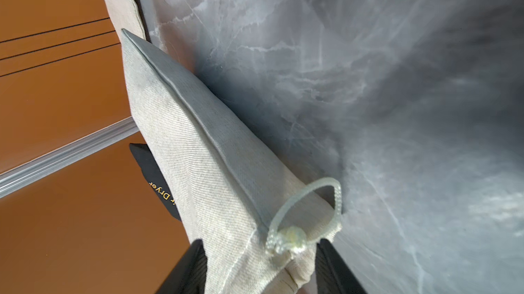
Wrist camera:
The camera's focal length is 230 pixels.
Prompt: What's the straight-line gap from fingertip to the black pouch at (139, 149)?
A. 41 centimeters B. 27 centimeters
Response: A.

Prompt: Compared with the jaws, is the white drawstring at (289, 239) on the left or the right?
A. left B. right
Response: B.

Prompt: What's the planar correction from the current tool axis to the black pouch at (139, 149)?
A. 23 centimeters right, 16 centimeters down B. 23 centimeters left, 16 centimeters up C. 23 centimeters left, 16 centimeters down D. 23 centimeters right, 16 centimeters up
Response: C.

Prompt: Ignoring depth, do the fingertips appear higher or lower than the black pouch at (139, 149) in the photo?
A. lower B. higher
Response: A.

